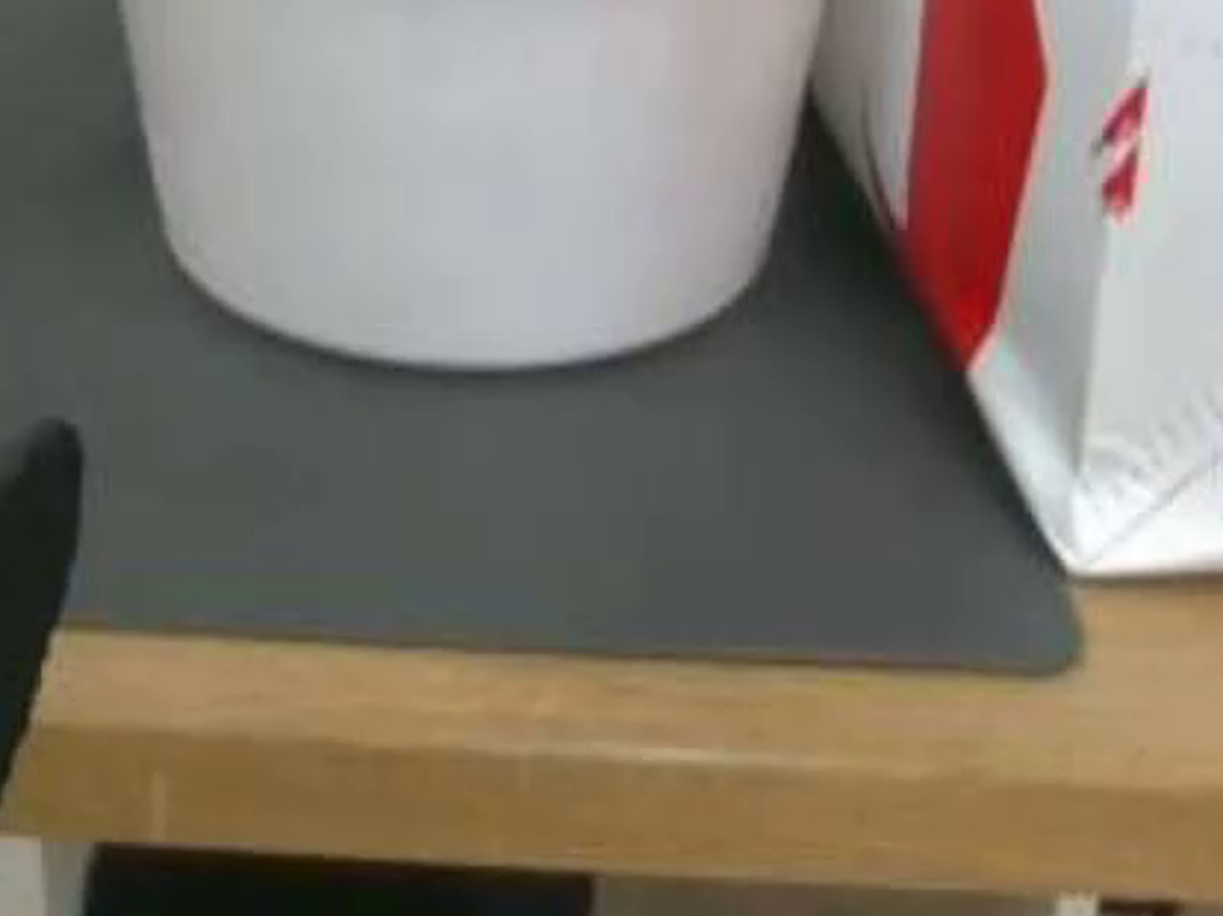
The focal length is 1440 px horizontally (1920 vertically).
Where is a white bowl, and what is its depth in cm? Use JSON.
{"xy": [472, 30], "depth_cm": 33.5}
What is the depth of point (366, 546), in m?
0.317
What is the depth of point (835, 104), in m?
0.461
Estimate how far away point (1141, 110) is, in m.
0.290
